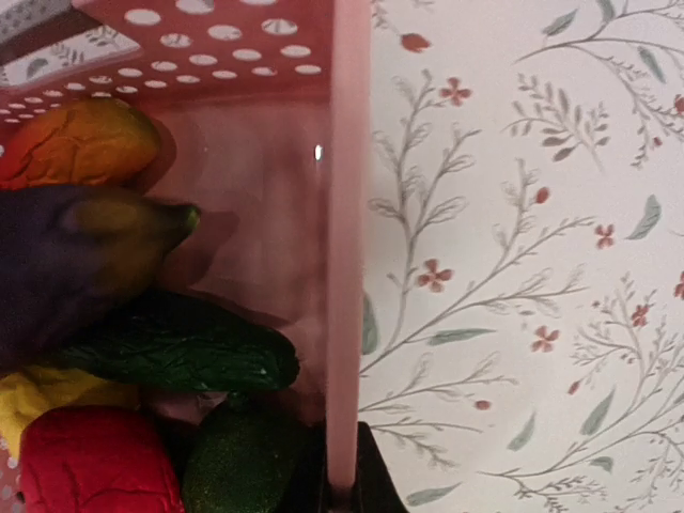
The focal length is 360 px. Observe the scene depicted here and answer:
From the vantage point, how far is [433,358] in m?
0.15

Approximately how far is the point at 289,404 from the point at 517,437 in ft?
0.38

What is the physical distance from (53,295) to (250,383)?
2.56 inches

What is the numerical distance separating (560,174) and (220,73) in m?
0.14

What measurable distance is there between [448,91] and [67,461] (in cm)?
20.0

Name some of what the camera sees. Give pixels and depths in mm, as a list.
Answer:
- purple eggplant [75, 251]: 81 mm

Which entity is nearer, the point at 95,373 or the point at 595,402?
the point at 95,373

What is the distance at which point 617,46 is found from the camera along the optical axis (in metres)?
0.12

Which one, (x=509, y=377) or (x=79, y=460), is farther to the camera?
(x=509, y=377)

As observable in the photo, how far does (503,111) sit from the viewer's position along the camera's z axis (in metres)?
0.13

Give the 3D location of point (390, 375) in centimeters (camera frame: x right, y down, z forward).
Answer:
(2.3, 5.5, 15.3)

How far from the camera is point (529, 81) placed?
0.13 meters

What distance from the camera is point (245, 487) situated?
0.333ft

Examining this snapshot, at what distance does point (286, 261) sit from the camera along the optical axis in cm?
14.4

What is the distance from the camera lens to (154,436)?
0.403 ft

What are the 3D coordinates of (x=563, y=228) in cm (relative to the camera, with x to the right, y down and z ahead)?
(9.6, -1.0, 13.5)

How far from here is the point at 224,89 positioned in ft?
0.40

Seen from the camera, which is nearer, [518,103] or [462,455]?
[518,103]
